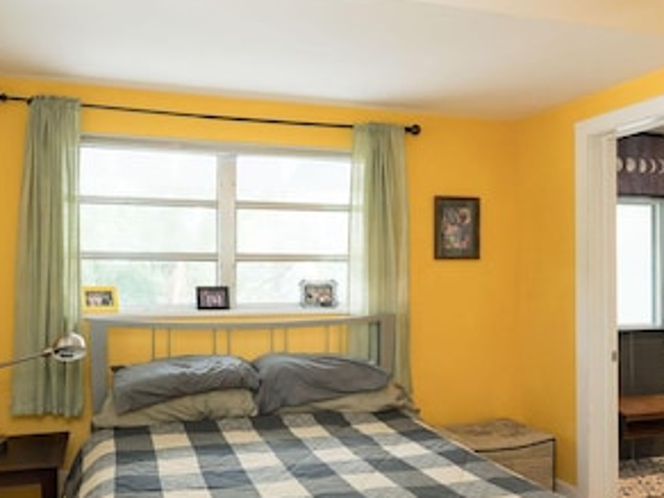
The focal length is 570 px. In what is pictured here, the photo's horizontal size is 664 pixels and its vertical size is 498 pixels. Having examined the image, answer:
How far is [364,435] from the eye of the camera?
267 cm

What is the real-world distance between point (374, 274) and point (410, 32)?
1440 mm

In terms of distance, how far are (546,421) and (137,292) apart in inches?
106

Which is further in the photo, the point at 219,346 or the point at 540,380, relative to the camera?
the point at 540,380

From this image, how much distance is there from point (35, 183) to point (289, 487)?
203 centimetres

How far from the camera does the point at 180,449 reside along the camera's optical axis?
234 centimetres

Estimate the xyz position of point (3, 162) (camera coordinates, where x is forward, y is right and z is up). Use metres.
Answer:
(2.88, -1.79, 0.46)

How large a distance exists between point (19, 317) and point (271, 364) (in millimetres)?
1352

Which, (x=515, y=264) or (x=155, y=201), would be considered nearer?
(x=155, y=201)

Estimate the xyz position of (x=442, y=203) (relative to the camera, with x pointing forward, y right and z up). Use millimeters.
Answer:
(3877, 686, 287)

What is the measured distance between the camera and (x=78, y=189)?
9.58 ft

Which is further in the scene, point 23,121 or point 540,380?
point 540,380

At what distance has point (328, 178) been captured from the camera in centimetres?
371

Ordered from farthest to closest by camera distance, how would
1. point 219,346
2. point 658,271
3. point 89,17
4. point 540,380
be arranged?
point 658,271, point 540,380, point 219,346, point 89,17

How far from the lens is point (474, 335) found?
396 centimetres

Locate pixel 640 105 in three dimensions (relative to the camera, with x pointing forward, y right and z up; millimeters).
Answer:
(3234, 1564, 734)

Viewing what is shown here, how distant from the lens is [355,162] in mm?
3532

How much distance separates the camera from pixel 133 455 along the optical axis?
2.24 meters

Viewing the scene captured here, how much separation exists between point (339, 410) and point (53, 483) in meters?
1.43

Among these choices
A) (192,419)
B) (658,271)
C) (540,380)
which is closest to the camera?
(192,419)

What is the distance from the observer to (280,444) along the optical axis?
247cm

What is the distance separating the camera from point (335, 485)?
2.04m

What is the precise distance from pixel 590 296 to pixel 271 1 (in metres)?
2.49
